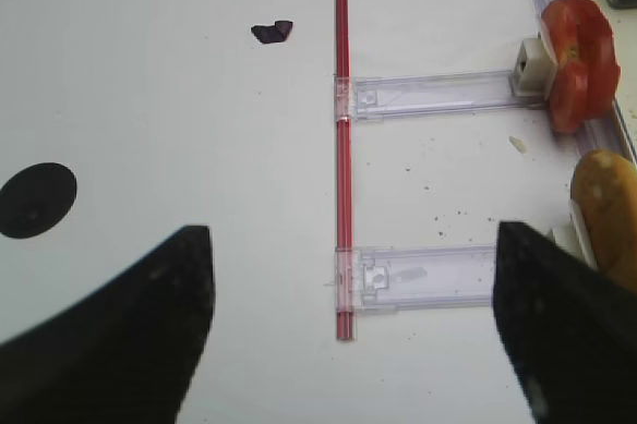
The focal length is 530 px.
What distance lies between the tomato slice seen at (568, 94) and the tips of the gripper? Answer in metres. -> 0.26 metres
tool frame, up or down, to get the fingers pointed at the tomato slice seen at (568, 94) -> down
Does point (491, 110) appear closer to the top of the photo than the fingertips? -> yes
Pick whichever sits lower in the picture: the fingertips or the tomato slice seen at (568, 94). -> the fingertips
